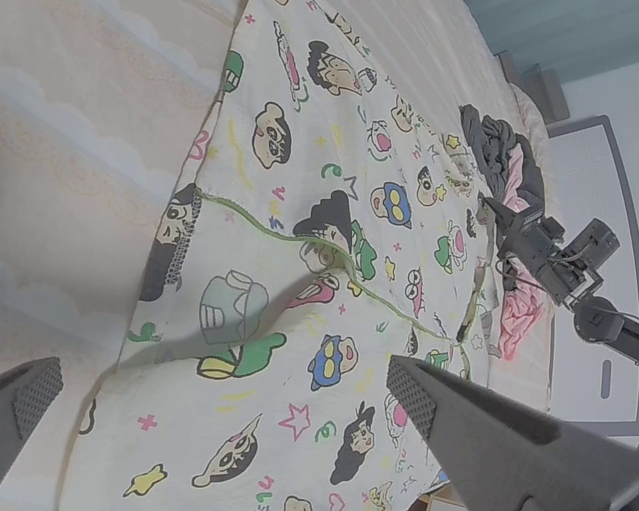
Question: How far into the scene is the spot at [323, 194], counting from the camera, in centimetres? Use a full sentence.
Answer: The z-distance from the camera to the spot at [323, 194] is 24.0 centimetres.

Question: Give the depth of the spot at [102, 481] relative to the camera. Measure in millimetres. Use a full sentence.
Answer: In camera coordinates, the spot at [102, 481] has a depth of 121 millimetres.

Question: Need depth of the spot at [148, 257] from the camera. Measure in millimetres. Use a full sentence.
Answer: From the viewpoint of this photo, the spot at [148, 257] is 150 millimetres away.

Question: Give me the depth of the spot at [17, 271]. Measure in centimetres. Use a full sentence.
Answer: The spot at [17, 271] appears at a camera distance of 10.2 centimetres.

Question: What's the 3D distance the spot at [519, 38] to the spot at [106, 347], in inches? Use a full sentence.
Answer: A straight line from the spot at [519, 38] to the spot at [106, 347] would be 86.6 inches long.

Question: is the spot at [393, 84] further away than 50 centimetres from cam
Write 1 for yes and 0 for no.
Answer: 0

